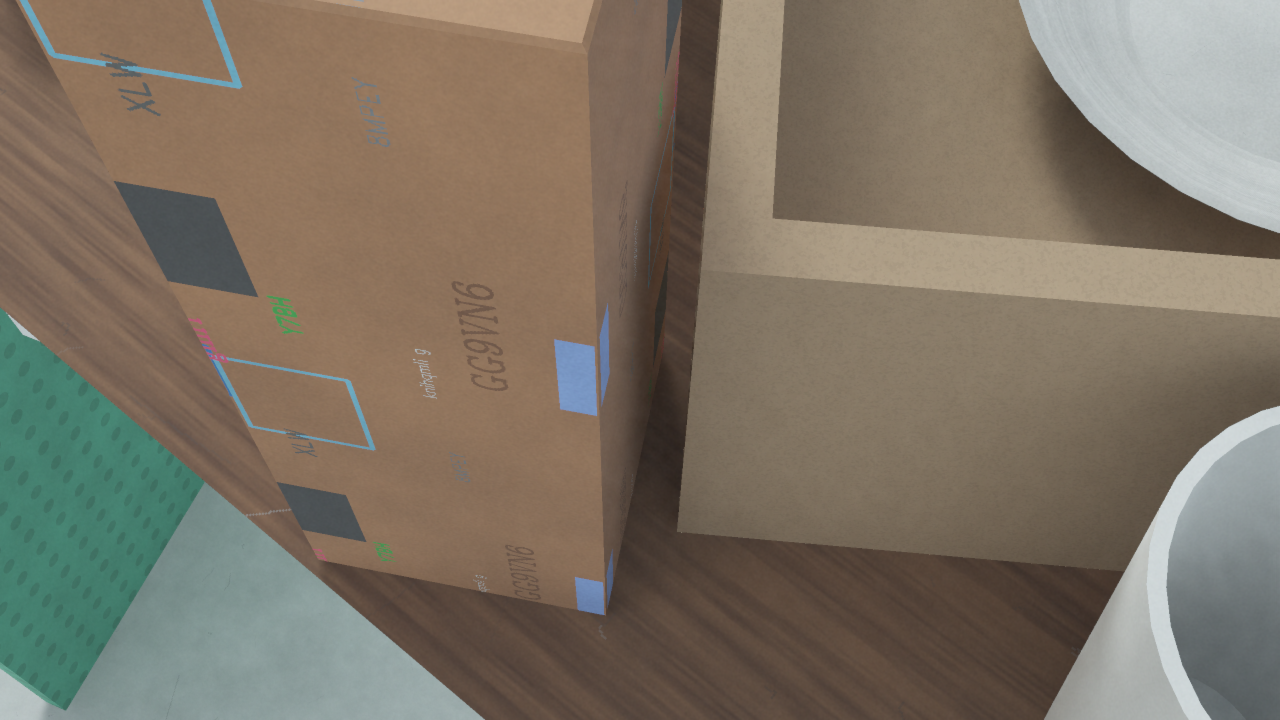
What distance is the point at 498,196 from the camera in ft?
0.61

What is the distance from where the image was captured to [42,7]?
0.17 metres

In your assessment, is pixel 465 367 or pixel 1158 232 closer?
pixel 465 367

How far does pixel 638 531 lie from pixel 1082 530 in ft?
0.34

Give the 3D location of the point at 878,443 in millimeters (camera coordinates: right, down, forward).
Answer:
(49, 17, 291)

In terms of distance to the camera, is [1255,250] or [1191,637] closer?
[1191,637]

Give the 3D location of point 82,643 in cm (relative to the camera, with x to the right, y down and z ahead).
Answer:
(-47.7, 24.2, 121.7)

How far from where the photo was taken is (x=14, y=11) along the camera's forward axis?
1.374ft

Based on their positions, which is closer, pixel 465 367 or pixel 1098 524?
pixel 465 367

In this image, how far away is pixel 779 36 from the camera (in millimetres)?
262

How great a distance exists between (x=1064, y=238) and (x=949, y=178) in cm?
3.5

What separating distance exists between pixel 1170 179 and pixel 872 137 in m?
0.08

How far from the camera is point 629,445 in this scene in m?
0.31

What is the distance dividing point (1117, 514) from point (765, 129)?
126 millimetres

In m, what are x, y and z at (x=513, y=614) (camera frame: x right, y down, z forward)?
(-0.030, 0.060, 0.334)

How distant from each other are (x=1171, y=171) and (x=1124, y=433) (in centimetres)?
11.3

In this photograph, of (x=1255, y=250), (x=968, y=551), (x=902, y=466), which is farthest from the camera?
(x=1255, y=250)

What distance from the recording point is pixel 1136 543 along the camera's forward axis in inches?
12.79

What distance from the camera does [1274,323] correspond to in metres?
0.24

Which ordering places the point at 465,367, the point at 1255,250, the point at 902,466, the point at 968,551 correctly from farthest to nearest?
the point at 1255,250 > the point at 968,551 > the point at 902,466 > the point at 465,367

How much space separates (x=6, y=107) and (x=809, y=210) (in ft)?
0.75

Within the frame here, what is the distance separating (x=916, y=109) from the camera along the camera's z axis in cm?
40.2

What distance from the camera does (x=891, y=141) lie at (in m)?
0.40
